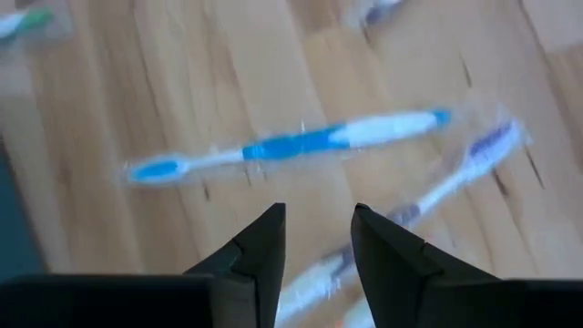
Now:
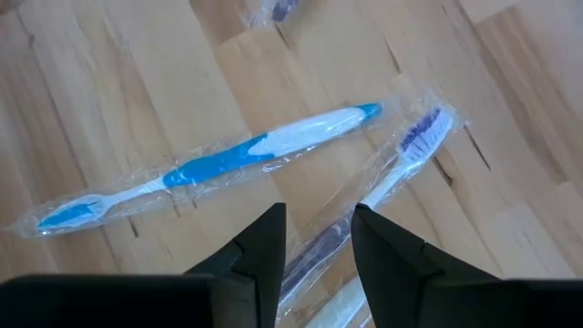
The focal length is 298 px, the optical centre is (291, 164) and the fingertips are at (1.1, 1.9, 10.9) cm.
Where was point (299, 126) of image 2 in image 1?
[375, 122]
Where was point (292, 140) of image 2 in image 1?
[368, 134]
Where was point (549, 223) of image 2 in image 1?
out of view
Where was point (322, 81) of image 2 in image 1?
[399, 84]
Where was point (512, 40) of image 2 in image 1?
[579, 72]
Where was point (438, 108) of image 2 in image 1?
[509, 124]
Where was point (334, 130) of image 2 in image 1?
[407, 131]
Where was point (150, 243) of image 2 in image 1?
[220, 208]
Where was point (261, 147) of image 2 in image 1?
[339, 135]
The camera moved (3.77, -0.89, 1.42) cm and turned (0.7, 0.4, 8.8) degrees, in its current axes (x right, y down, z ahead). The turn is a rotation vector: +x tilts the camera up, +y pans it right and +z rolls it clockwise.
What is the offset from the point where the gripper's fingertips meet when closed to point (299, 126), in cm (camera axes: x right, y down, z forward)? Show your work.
In image 1: (375, 122)
Lens distortion: small
With the camera's turn undone = (375, 122) rotated by (-0.7, -0.4, -8.8) degrees = (366, 114)
Parallax in x = 366 − 299 = 67 px
Pixels from centre = 366 − 291 = 75 px
Depth = (focal length × move right − pixels from centre × move ahead) ÷ parallax = (298 × 3.77 − 75 × 1.42) ÷ 67 = (1123.46 − 106.5) ÷ 67 = 1016.96 ÷ 67 = 15.2 cm
Right of the camera = (x − centre x) × depth ÷ focal length = (299 − 291) × 15.2 ÷ 298 = 0.4 cm
Down from the camera = (y − centre y) × depth ÷ focal length = (126 − 164) × 15.2 ÷ 298 = -1.9 cm
From the fingertips = (right, down, depth) − fingertips = (0.4, -1.9, 15.2) − (1.1, 1.9, 10.9) = (-0.7, -3.8, 4.3) cm
If I closed now, would that point be between the fingertips? no
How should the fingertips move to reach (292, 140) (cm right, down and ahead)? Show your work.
In image 1: (368, 134)
Lens distortion: small
With the camera's turn undone = (368, 134) rotated by (-0.7, -0.4, -8.8) degrees = (360, 126)
Parallax in x = 360 − 292 = 68 px
Pixels from centre = 360 − 291 = 69 px
Depth = (focal length × move right − pixels from centre × move ahead) ÷ parallax = (298 × 3.77 − 69 × 1.42) ÷ 68 = (1123.46 − 97.98) ÷ 68 = 1025.48 ÷ 68 = 15.1 cm
Right of the camera = (x − centre x) × depth ÷ focal length = (292 − 291) × 15.1 ÷ 298 = 0.1 cm
Down from the camera = (y − centre y) × depth ÷ focal length = (140 − 164) × 15.1 ÷ 298 = -1.2 cm
From the fingertips = (right, down, depth) − fingertips = (0.1, -1.2, 15.1) − (1.1, 1.9, 10.9) = (-1.0, -3.1, 4.2) cm
If I closed now, would that point be between the fingertips? no
